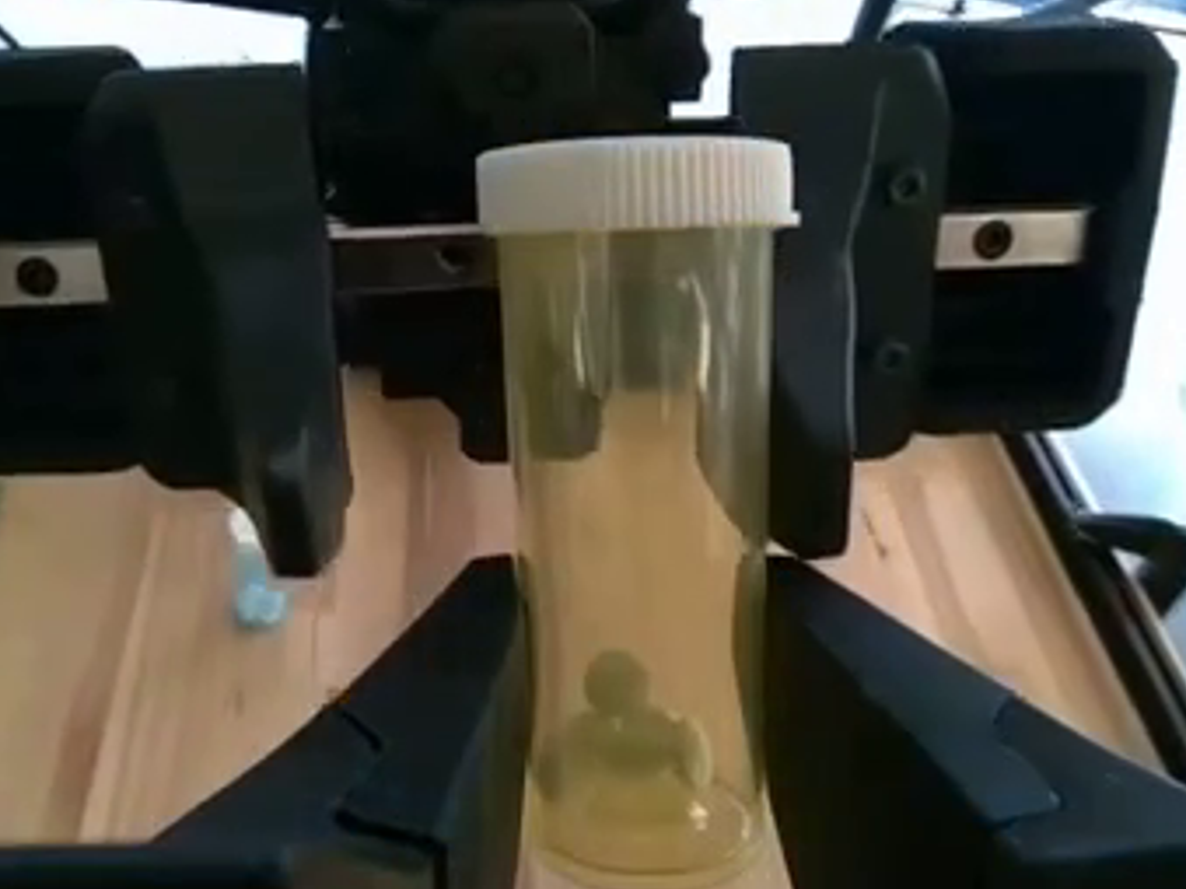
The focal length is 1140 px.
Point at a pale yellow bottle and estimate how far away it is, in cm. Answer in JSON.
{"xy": [631, 222], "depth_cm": 9.1}
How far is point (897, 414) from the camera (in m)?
0.166
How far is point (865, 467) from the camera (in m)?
0.671
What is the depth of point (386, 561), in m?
0.552
